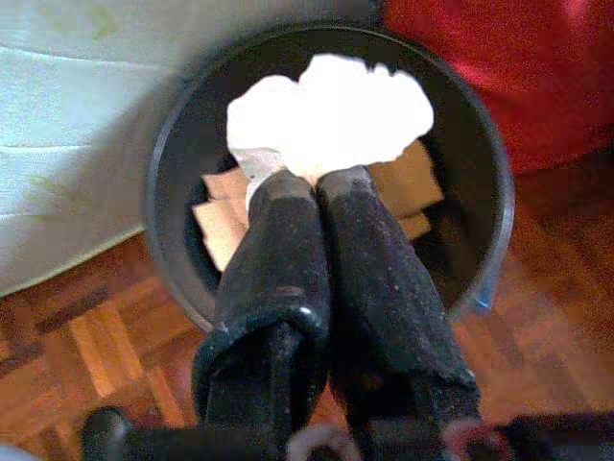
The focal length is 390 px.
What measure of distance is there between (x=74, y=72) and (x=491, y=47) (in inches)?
12.54

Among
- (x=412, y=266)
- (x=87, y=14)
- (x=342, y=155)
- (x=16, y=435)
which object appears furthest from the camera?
(x=16, y=435)

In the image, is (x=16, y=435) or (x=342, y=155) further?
(x=16, y=435)

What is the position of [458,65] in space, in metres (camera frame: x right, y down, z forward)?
(0.129, -0.135, 0.316)

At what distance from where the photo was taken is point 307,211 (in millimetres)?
68

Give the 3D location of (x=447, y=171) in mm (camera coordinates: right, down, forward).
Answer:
(129, -51, 341)

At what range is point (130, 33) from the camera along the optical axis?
0.284 metres

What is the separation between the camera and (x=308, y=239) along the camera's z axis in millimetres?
60

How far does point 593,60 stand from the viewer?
32.7 centimetres

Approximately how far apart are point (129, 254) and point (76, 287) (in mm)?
95

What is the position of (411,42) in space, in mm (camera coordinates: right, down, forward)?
(90, -153, 316)

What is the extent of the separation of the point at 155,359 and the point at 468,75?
0.537 metres

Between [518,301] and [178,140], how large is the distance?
1.630ft

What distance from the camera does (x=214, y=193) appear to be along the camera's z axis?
0.404 metres

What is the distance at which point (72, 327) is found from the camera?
577 mm

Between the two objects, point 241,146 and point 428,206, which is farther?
point 428,206

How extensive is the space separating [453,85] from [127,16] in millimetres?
248

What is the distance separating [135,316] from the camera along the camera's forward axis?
1.880 ft

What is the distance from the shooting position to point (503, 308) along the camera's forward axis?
1.785 ft

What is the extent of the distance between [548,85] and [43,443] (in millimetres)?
766

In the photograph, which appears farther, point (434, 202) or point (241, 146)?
point (434, 202)

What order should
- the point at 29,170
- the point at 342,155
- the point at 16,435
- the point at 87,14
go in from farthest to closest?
the point at 16,435 > the point at 29,170 > the point at 87,14 > the point at 342,155

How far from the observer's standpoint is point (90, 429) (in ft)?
1.821
